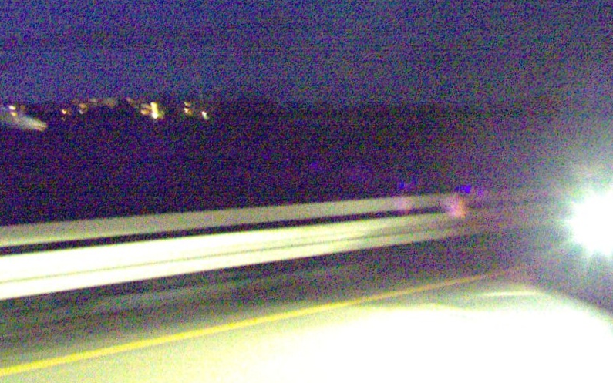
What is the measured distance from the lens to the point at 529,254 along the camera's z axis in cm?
1099

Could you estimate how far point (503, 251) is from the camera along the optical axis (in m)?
11.3

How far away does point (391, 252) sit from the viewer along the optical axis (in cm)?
974

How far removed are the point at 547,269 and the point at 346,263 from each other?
94.8 inches

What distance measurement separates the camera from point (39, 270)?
4879cm

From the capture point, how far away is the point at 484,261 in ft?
33.6

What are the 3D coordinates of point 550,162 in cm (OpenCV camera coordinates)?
(2032, -253, 6836)

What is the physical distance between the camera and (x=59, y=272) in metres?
47.3

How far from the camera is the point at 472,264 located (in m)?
9.97

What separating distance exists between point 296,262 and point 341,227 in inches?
55.3

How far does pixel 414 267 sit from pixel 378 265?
0.43m

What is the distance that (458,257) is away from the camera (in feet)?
35.5

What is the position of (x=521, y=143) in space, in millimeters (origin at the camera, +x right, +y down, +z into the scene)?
(19583, -4370, 74209)

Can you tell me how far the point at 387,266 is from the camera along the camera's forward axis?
976cm

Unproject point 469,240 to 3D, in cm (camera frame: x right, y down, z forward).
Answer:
(226, 64, 1132)
